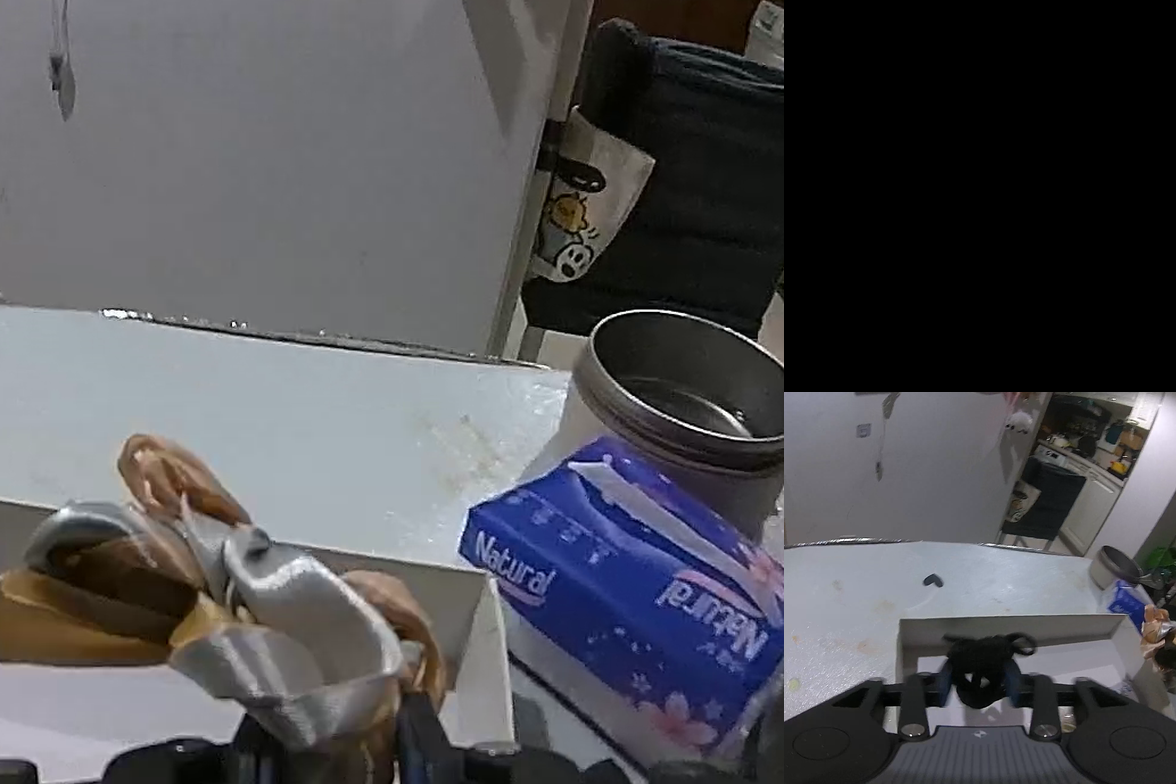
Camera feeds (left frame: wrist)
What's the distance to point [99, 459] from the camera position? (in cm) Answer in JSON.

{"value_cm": 36.4}

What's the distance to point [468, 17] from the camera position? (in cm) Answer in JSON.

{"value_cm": 93.3}

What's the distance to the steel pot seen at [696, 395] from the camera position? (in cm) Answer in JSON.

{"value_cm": 41.8}

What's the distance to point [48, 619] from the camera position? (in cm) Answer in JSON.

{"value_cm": 12.3}

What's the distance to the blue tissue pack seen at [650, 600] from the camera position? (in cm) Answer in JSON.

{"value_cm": 26.4}

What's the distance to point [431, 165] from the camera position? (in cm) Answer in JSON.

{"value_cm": 104.6}

